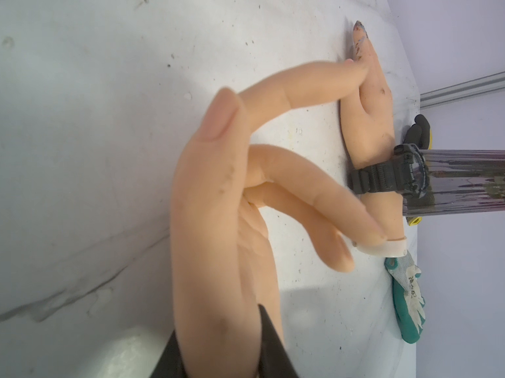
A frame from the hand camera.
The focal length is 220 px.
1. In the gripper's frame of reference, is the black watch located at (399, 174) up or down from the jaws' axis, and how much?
Up: 0.005m.
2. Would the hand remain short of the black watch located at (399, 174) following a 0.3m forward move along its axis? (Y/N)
N.
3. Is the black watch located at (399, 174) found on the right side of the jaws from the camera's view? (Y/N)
Y.
